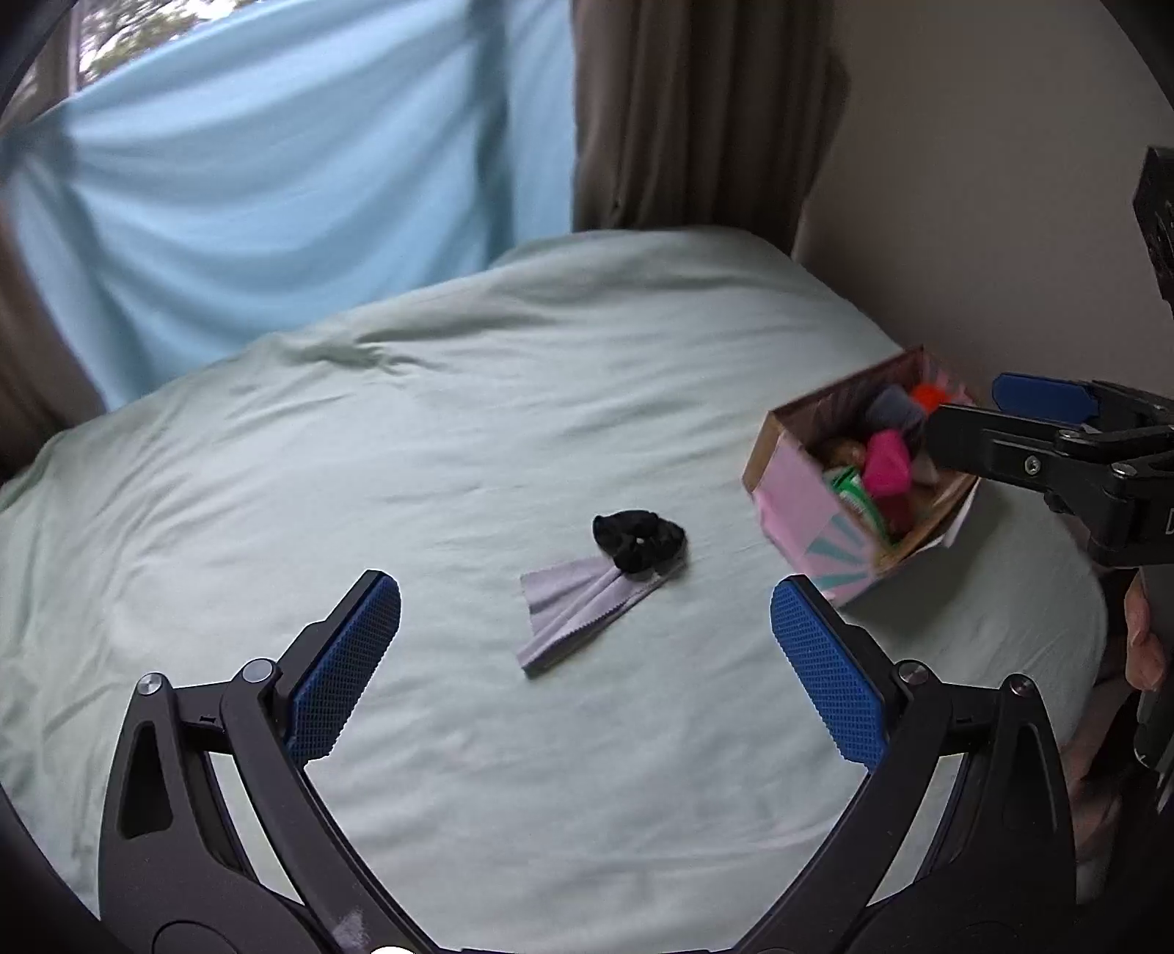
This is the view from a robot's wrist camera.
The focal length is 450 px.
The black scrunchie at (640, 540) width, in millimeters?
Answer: 80
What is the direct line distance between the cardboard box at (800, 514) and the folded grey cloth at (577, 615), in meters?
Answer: 0.212
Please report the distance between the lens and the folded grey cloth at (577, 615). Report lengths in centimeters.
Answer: 35.6
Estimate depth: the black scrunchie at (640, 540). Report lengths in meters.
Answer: 0.398
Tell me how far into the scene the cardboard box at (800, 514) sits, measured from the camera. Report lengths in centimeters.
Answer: 36.7
